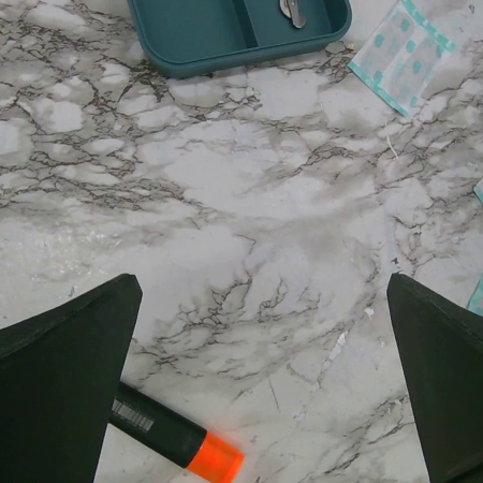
1. What advance is still needed to bring the fingertips level with the dotted gauze packet seen at 401,56 (m)?
About 0.261 m.
2. Does the black-orange marker seen at 175,437 lie left or right of the jaws?
Left.
3. On which side, left or right, of the fingers is the dotted gauze packet seen at 401,56?
Right.
